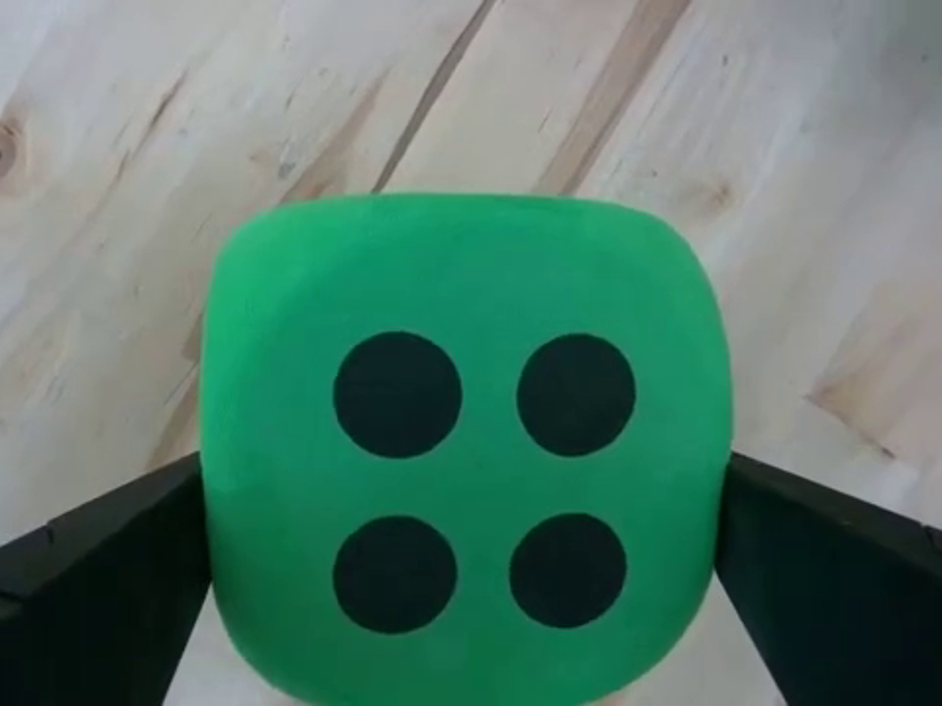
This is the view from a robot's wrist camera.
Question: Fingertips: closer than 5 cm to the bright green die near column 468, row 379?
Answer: yes

